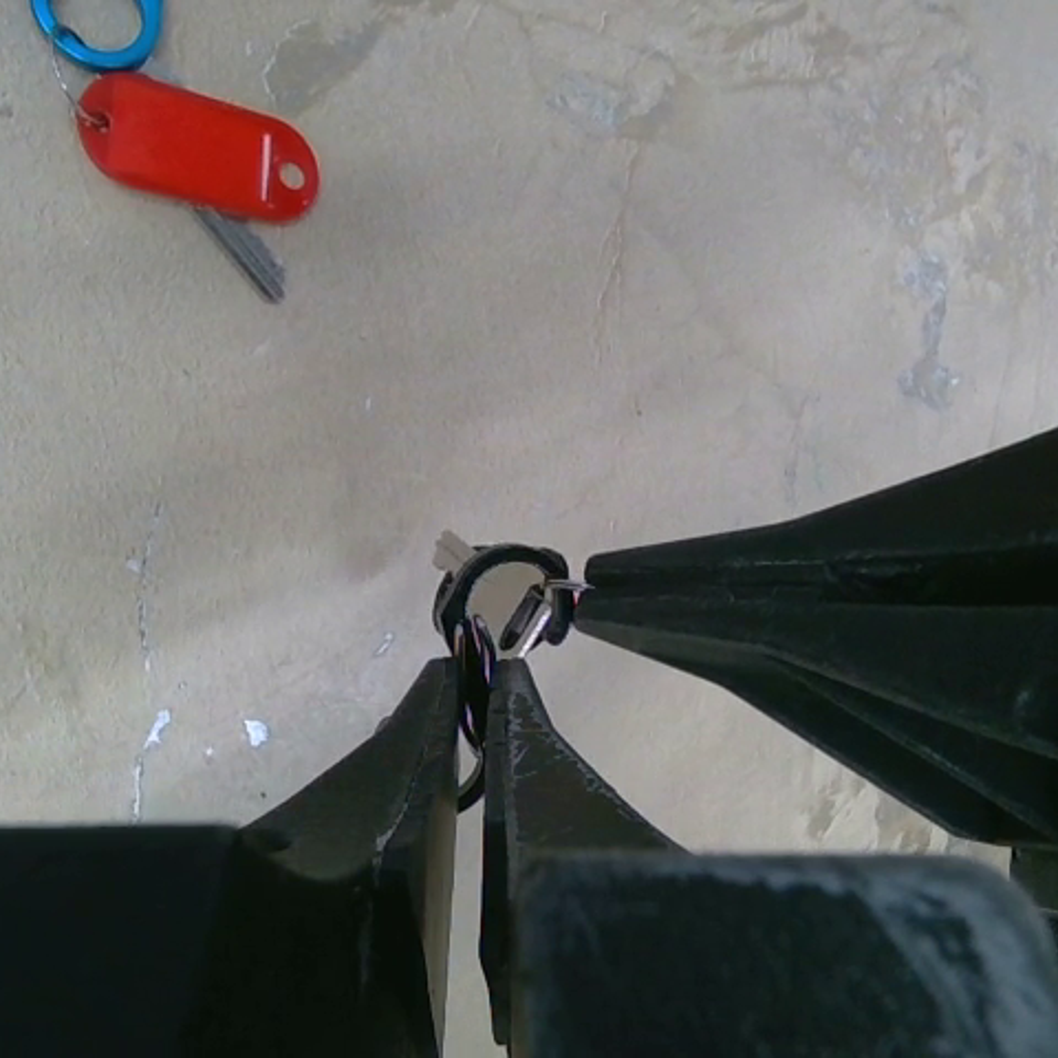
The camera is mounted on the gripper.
Estimate the width of the red-tagged key: is it below 1 centimetre? Yes or no?

no

left or right: which way should the blue clip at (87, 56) move to be centred horizontally in the shot?

right

The red-tagged key at (170, 142) needs to end up where the blue clip at (87, 56) is; how far left/right, up/down and forward/back should it go by the camera's axes?

left by 1.2 centimetres, up by 1.2 centimetres and back by 1.0 centimetres

